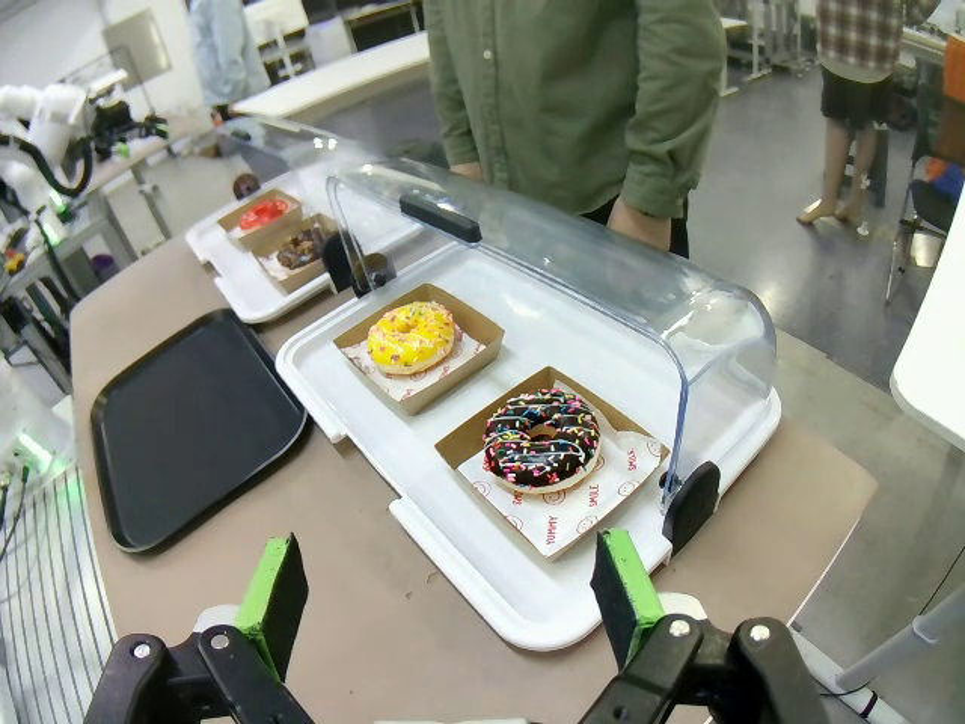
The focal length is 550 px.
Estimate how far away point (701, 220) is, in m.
2.067
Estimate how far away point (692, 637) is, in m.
0.087
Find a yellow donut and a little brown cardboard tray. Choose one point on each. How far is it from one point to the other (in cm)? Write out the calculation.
Yellow donut: pixel (413, 335), depth ≈ 51.8 cm
Little brown cardboard tray: pixel (416, 391), depth ≈ 48.4 cm
Difference in the image plane ≈ 5.2 cm
Depth difference = 51.8 − 48.4 = 3.4 cm
Distance = √(difference in the image plane² + depth difference²) = √(5.2² + 3.4²) = 6.2 cm
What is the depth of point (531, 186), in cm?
71.9
